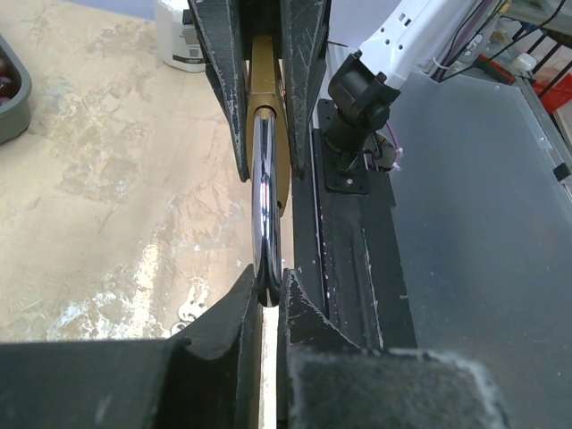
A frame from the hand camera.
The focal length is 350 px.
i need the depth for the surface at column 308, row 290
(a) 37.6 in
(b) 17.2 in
b
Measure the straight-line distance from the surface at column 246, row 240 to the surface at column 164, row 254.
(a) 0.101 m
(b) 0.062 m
a
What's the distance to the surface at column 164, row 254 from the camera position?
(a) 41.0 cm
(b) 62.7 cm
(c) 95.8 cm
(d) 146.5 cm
a
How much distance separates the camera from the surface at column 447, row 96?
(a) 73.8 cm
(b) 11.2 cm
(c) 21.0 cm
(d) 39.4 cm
a
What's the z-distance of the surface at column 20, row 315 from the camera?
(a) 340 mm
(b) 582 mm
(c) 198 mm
a
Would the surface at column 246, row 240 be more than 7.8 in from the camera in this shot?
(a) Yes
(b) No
a
